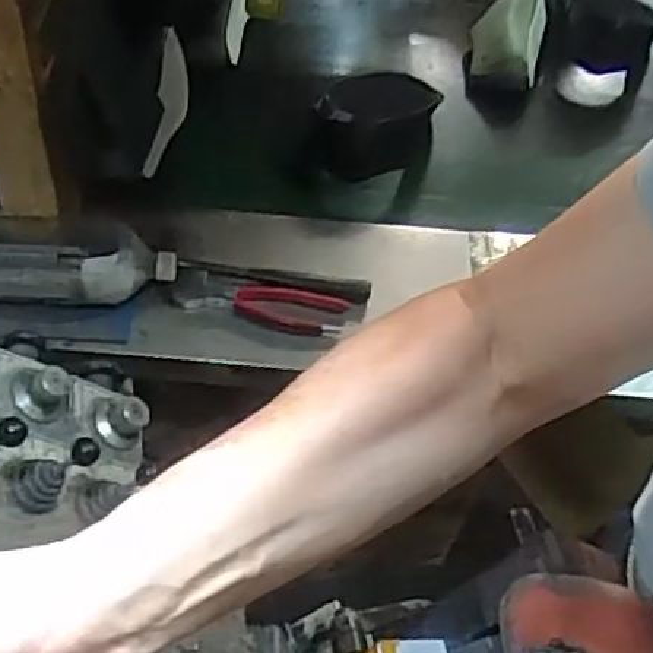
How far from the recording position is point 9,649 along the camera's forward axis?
0.27 meters

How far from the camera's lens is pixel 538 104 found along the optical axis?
4.415ft

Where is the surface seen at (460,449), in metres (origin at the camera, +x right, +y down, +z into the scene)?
(0.063, 0.058, 0.403)

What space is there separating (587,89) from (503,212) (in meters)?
0.36

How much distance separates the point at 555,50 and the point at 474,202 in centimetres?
42.7

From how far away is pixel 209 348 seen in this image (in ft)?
2.91

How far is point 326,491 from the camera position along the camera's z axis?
359 mm

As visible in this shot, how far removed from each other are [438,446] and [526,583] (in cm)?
6.9

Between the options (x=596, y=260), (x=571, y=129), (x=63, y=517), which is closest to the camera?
(x=596, y=260)

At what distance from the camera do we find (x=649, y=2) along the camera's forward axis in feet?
5.07

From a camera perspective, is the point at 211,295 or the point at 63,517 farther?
the point at 211,295

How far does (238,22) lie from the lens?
126.2 cm

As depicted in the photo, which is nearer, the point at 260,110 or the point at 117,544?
the point at 117,544

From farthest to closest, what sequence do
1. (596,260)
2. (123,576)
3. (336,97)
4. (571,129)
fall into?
(571,129) → (336,97) → (596,260) → (123,576)

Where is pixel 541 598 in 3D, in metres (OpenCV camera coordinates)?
(0.090, 0.114, 0.365)

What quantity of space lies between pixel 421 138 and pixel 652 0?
28.32 inches

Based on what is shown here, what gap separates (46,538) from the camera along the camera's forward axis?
0.66 m

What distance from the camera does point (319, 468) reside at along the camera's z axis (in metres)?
0.36

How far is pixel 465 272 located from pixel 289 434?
694mm

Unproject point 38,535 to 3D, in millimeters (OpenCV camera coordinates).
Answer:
(-225, 163, 653)

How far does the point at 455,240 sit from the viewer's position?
102.9 cm

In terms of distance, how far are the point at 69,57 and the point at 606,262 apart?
98.0cm

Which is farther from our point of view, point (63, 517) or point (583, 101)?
point (583, 101)
